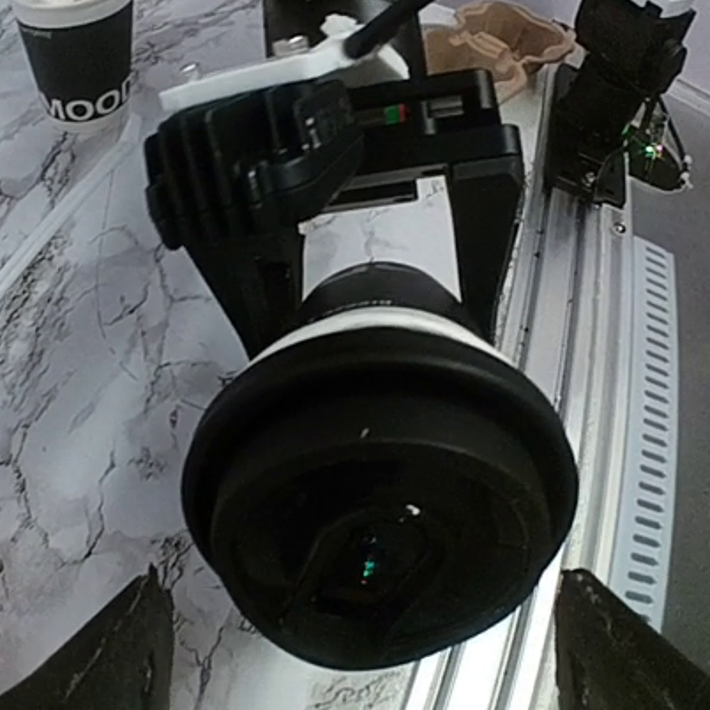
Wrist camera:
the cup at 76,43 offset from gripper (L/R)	left by 17.3 centimeters
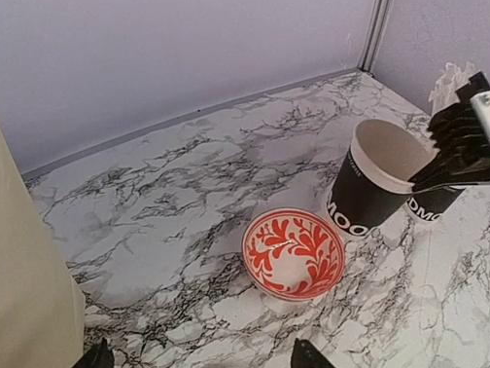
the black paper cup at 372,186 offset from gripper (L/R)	right by 15.2 centimeters
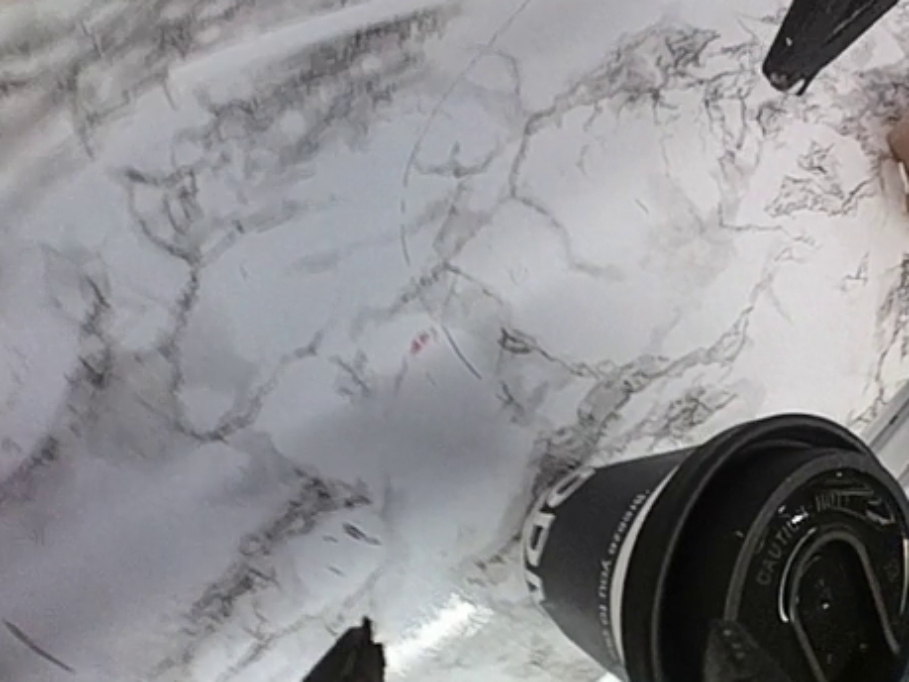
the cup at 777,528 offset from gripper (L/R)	right by 4.9 centimeters
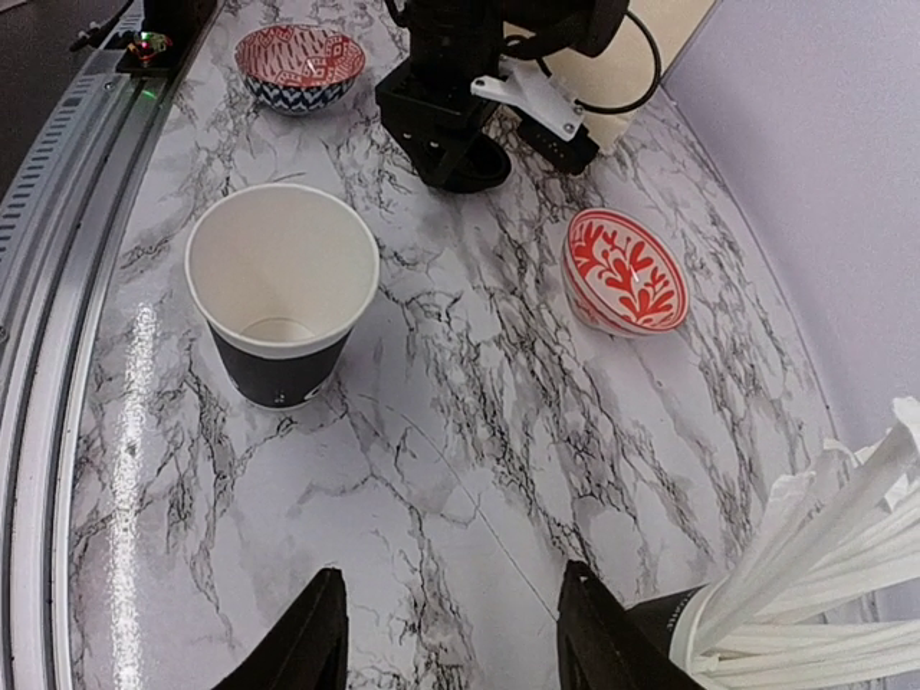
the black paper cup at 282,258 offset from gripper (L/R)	left by 9.1 centimeters
